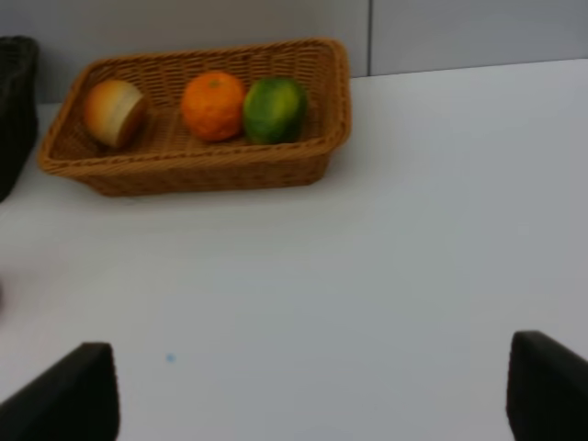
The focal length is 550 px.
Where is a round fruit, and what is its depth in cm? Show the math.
Pixel: (213, 96)
Endpoints: (208, 140), (216, 72)
Apparent span = √((216 − 208)² + (140 − 72)²) = 68 px
True span ≈ 7.1 cm
Depth = focal length × true span ÷ apparent span = 550 × 7.1 ÷ 68 = 57.4 cm
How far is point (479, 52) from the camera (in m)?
0.662
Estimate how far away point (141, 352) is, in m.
0.442
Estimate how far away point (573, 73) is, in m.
0.642
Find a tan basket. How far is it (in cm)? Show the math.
Pixel: (166, 160)
Endpoints: (46, 135), (350, 108)
Apparent span = √((350 − 46)² + (135 − 108)²) = 305 px
True span ≈ 30.4 cm
Depth = focal length × true span ÷ apparent span = 550 × 30.4 ÷ 305 = 54.8 cm
